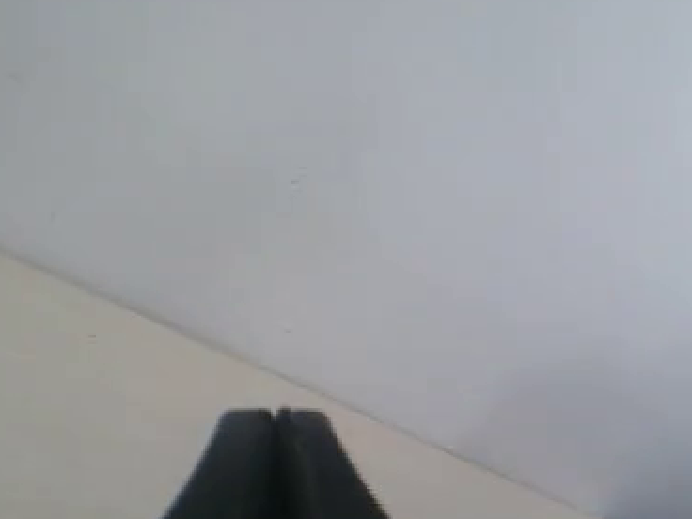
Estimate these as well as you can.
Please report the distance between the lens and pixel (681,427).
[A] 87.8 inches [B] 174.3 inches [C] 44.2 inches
C
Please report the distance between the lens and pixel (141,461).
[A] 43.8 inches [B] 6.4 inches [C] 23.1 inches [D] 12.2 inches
C
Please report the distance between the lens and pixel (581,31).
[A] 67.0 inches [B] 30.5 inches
B
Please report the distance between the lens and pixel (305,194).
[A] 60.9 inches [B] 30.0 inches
B
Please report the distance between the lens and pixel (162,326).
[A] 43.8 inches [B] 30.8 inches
B
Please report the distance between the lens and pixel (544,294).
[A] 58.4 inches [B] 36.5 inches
B
